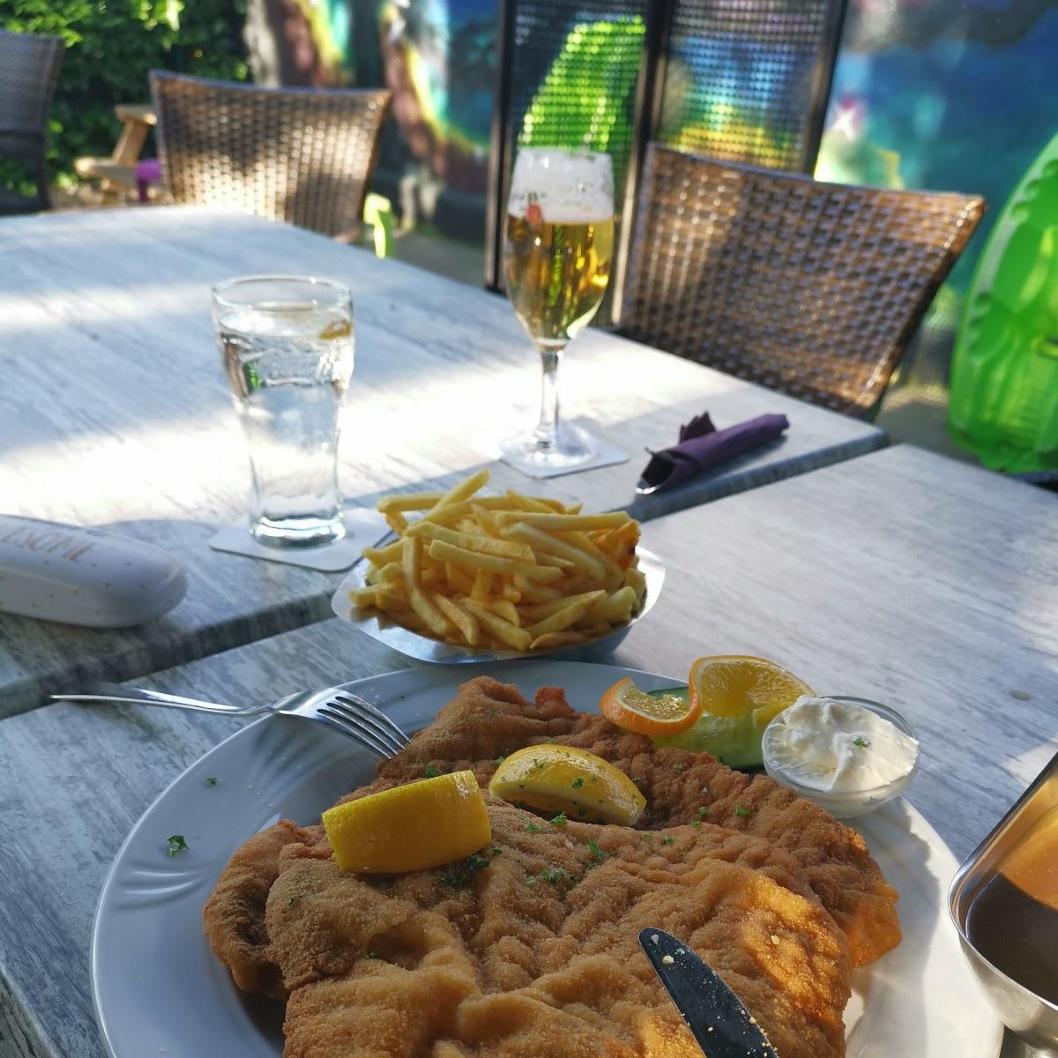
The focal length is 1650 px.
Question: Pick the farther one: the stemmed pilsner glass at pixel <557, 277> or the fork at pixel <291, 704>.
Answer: The stemmed pilsner glass is farther.

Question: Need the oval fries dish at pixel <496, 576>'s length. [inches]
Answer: I'd guess 6 inches.

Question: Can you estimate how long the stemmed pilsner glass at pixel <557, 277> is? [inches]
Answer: Estimated 8 inches.

